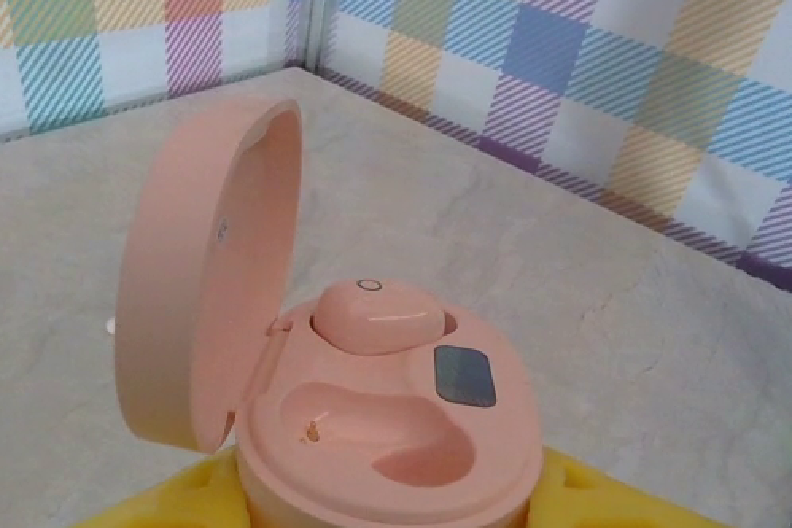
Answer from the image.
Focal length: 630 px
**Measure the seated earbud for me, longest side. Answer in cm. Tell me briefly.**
It comes to about 2.1 centimetres.

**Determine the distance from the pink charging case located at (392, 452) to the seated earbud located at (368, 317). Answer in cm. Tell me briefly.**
Around 2.1 centimetres, point to point.

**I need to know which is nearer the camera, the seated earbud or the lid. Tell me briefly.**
It's the lid.

